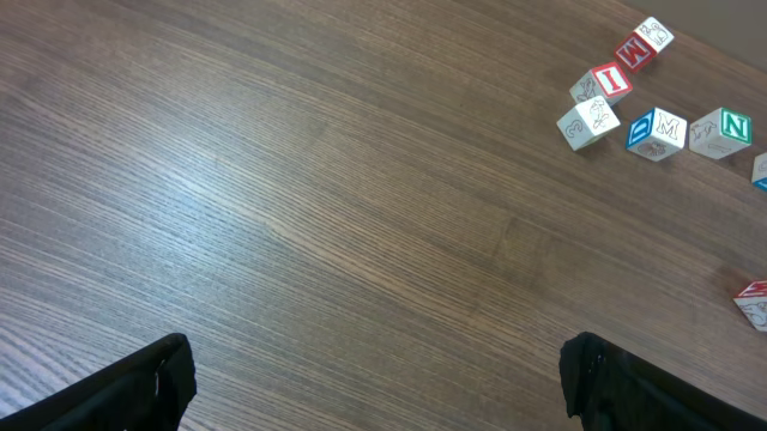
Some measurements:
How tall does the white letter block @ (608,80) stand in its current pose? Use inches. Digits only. 1.2
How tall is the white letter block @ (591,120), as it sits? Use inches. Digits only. 1.2
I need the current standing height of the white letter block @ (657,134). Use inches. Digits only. 1.2
